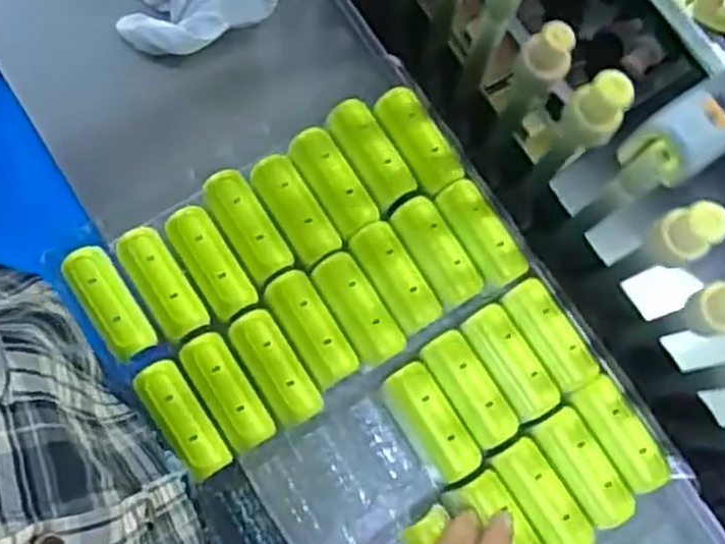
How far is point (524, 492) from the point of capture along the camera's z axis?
1.555 feet

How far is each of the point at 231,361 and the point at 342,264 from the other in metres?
0.093

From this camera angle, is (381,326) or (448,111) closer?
(381,326)

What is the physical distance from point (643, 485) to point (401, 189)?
0.803ft

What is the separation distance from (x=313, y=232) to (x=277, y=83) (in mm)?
194

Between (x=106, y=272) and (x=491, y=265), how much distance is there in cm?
24.9

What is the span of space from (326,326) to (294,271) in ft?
0.138

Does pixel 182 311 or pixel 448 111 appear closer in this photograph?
pixel 182 311

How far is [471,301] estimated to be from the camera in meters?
0.514

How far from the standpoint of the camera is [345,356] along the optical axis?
48.7cm

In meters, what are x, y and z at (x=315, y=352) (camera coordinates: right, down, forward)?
(-0.030, 0.051, 0.489)

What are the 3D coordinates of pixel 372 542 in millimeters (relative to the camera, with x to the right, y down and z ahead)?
(6, 175, 497)

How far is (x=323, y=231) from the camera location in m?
0.495

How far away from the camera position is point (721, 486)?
49.1 centimetres

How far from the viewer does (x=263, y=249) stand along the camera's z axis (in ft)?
1.628

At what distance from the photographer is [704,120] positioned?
29.7cm

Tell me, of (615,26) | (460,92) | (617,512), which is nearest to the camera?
(617,512)

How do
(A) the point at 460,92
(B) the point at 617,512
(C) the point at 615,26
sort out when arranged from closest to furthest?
(B) the point at 617,512
(A) the point at 460,92
(C) the point at 615,26

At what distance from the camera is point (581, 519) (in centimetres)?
46.9

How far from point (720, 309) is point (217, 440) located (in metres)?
0.294

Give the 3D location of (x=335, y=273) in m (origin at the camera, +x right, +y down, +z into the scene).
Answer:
(-0.017, 0.001, 0.498)

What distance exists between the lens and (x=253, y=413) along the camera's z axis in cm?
47.3

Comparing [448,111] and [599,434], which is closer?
[599,434]
